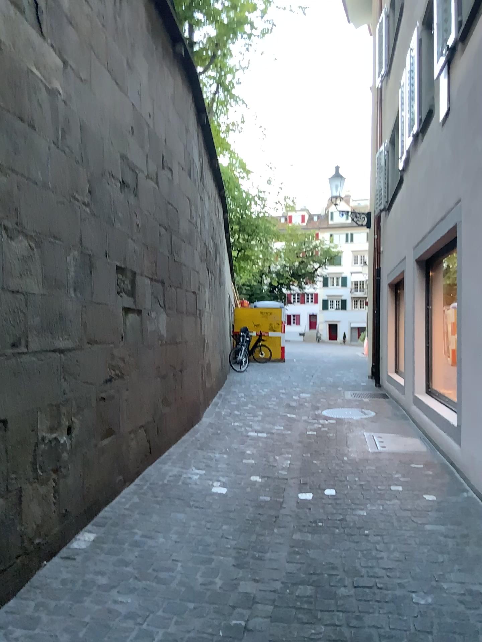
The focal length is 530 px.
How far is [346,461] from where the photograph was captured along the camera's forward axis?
4656 millimetres

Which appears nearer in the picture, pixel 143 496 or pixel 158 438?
pixel 143 496

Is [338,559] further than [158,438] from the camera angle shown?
No

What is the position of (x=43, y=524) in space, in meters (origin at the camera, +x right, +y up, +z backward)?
(-1.00, -1.06, -2.69)

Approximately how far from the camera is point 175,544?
3.01 metres

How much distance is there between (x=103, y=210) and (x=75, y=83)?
817mm

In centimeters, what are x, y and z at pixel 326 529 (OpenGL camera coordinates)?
(52, -131, -324)

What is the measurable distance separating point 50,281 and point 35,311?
0.23 meters

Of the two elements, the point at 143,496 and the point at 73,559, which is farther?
the point at 143,496

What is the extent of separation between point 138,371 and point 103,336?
848 mm

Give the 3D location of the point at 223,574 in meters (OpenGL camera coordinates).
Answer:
(-0.08, -1.31, -2.69)

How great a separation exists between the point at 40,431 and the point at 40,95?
69.6 inches

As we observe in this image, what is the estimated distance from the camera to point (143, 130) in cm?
487

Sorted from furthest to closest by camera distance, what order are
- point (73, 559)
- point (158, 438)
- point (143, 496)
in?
point (158, 438) > point (143, 496) > point (73, 559)

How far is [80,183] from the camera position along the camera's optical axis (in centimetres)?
332

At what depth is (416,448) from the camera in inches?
196

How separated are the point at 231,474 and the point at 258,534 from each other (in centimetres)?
119

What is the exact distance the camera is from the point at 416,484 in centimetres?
399

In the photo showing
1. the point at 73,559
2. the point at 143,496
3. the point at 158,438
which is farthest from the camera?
the point at 158,438

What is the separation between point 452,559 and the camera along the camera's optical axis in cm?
280

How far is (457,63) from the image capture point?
174 inches

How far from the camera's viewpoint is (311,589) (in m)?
2.55

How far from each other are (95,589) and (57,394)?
100cm
